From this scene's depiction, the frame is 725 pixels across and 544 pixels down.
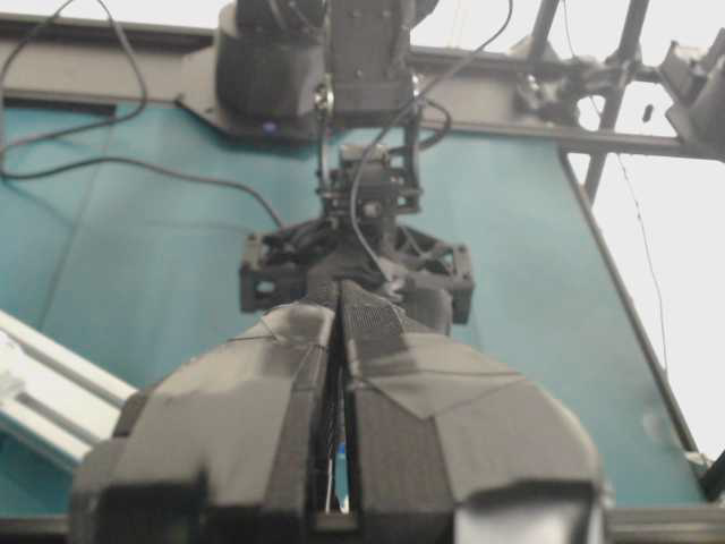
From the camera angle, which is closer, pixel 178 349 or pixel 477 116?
pixel 178 349

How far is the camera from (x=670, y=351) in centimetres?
58.2

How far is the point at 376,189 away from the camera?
415mm

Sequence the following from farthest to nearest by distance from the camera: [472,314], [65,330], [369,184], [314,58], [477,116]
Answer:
1. [477,116]
2. [314,58]
3. [472,314]
4. [65,330]
5. [369,184]

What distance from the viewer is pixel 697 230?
0.71 meters

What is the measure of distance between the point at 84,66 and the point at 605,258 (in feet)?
1.90

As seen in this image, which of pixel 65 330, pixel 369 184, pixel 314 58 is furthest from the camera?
pixel 314 58

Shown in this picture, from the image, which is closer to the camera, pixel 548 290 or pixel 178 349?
pixel 178 349

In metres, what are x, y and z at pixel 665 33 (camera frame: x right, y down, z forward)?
(0.410, -0.289, 0.941)

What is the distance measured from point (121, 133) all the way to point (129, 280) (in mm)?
203

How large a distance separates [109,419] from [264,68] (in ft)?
1.25

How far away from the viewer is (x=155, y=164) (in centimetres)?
67.6

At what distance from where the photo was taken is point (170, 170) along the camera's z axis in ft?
2.20

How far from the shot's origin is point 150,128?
717 millimetres

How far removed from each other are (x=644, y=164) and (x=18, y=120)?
659 mm

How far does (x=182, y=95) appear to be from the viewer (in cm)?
74.1

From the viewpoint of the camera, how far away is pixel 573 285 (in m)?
0.63

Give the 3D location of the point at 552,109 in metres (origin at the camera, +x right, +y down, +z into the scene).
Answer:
(0.235, -0.170, 0.844)

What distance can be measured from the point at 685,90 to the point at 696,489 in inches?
21.14

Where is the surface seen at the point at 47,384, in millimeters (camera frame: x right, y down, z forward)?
(-195, 83, 459)

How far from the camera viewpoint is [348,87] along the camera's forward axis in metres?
0.42

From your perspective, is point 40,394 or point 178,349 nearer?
point 40,394

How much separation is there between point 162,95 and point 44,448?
1.400 feet
